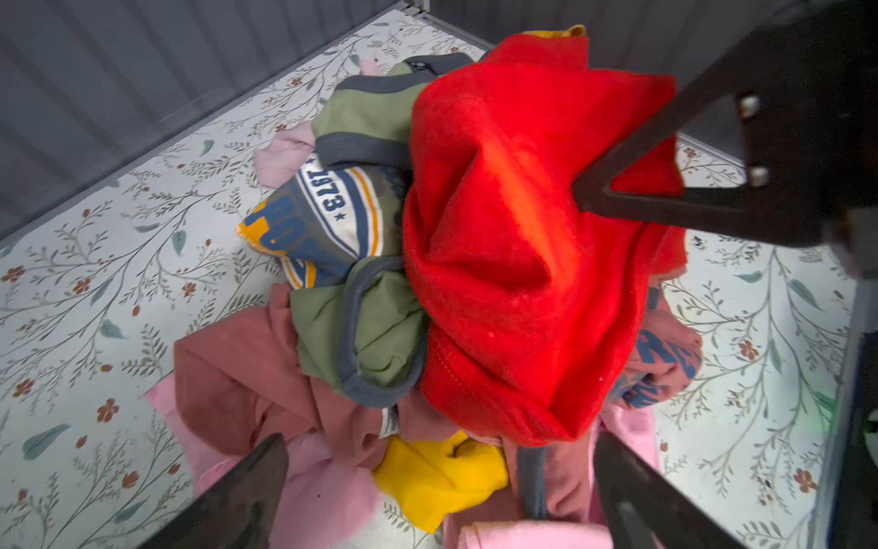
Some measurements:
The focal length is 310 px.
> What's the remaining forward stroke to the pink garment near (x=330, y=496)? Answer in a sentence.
Looking down the gripper's axis, the fingertips are behind the pink garment near (x=330, y=496) by 2.4 inches.
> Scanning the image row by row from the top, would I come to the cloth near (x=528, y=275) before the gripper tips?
Yes.
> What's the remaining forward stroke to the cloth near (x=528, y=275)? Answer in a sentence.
Looking down the gripper's axis, the fingertips are behind the cloth near (x=528, y=275) by 2.3 inches.
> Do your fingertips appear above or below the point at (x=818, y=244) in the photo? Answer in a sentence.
In the photo, the fingertips are below the point at (x=818, y=244).
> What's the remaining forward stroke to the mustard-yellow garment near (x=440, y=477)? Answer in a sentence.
Looking down the gripper's axis, the fingertips are behind the mustard-yellow garment near (x=440, y=477) by 2.3 inches.
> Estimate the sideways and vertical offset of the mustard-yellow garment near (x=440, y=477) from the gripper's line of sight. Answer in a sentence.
For the TCP to aim directly at the mustard-yellow garment near (x=440, y=477), the required in-plane correction is 0.1 inches right and 4.2 inches down.
